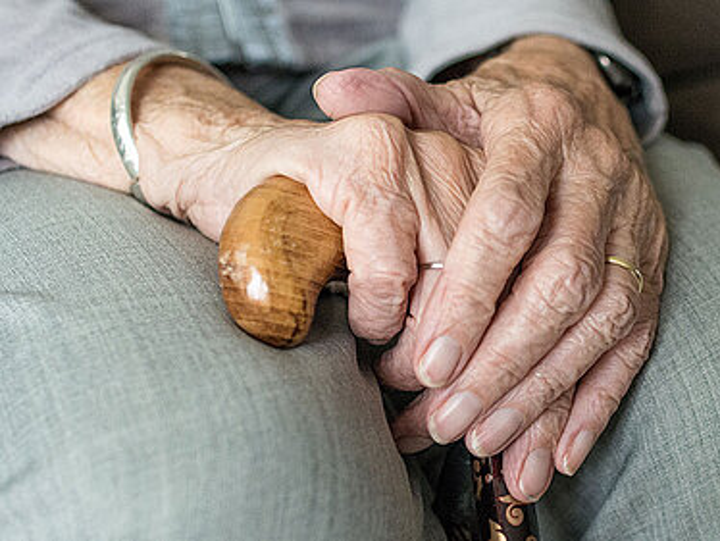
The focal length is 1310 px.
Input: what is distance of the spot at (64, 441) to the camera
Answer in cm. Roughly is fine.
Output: 42
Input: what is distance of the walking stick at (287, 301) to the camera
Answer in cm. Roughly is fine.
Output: 46
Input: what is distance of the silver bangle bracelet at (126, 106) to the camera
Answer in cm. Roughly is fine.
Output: 55
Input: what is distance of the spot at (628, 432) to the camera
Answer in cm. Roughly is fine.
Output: 53
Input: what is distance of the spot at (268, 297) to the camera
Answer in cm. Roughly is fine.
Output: 45
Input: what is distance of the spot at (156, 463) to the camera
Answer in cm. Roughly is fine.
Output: 42
